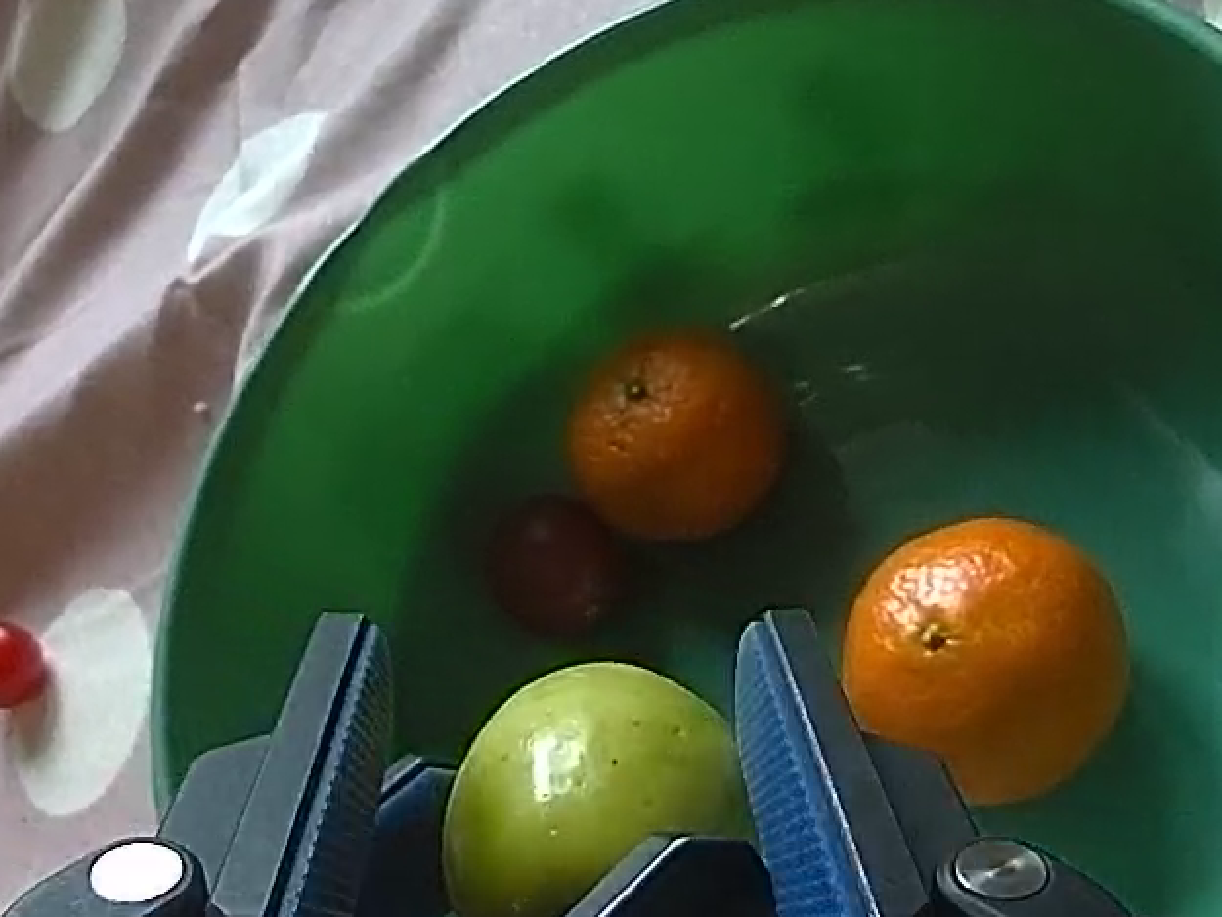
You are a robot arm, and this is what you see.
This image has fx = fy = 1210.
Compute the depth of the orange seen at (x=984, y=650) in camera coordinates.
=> 16.1 centimeters
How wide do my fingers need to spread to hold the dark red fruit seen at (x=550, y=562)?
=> 2.9 centimeters
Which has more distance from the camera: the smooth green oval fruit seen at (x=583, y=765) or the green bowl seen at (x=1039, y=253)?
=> the green bowl
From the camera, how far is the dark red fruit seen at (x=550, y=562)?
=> 23.7 centimeters
